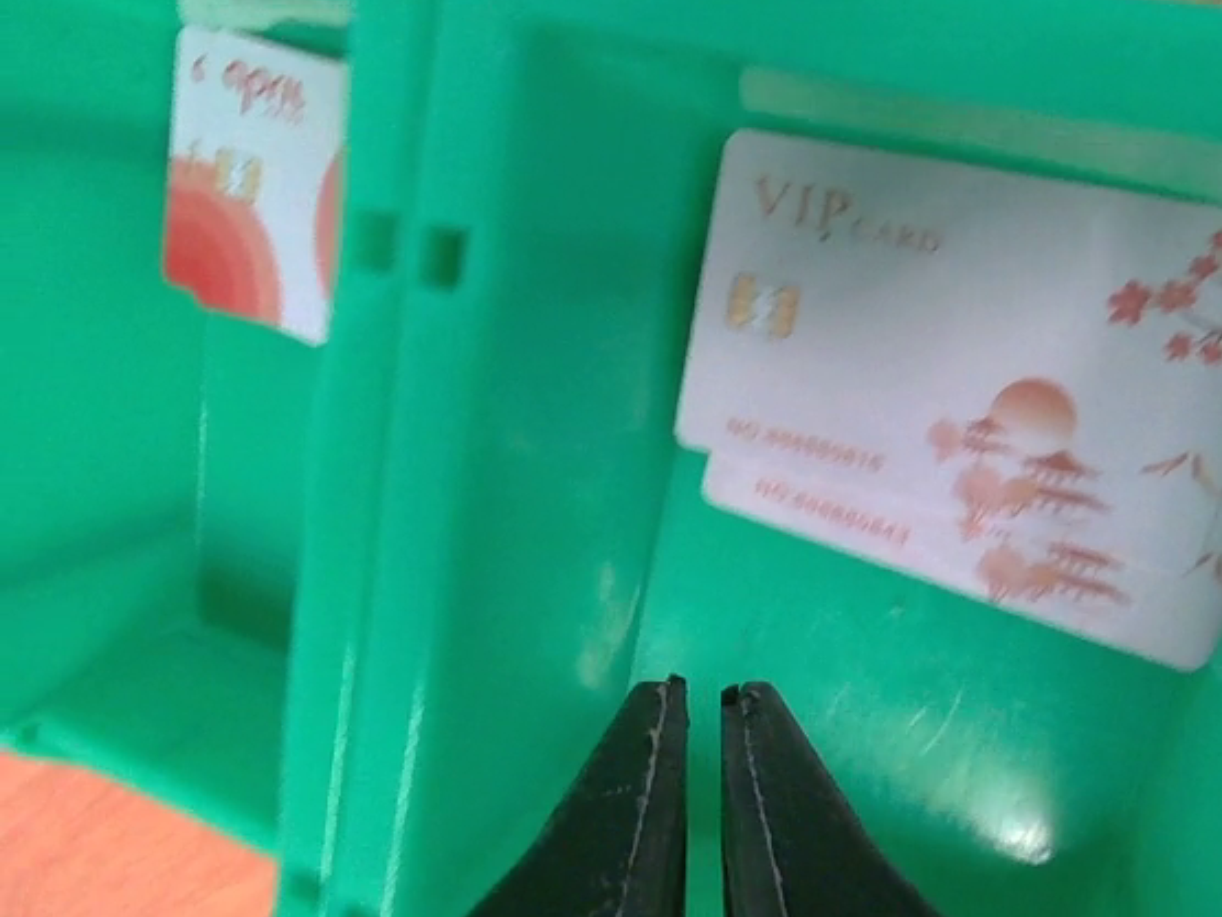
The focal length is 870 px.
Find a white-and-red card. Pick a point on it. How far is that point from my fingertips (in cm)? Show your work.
Where the fingertips would meet: at (702, 727), depth ~ 9.5 cm
White-and-red card: at (256, 174), depth ~ 17.1 cm
Ahead = object depth - fingertip depth = 17.1 - 9.5 = 7.6 cm
Right of the fingertips ~ -8.9 cm
Down from the fingertips ~ -8.3 cm
Total distance = sqrt(ahead**2 + right**2 + down**2) = sqrt(7.6**2 + (-8.9)**2 + (-8.3)**2) = 14.3 cm
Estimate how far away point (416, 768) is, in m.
0.106
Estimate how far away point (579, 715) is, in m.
0.156
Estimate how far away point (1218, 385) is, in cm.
12.4
